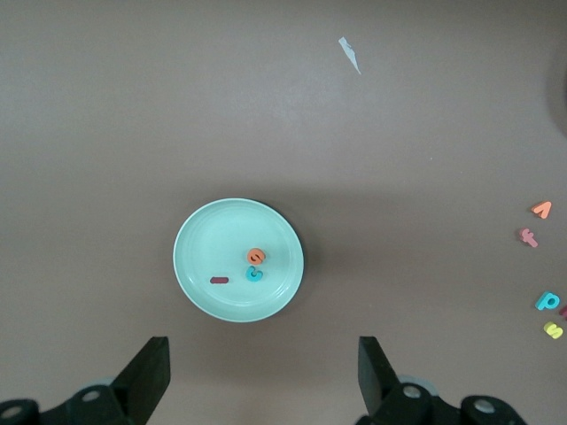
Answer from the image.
Measured from the fingertips, the green plate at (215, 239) is 38.0 centimeters away.
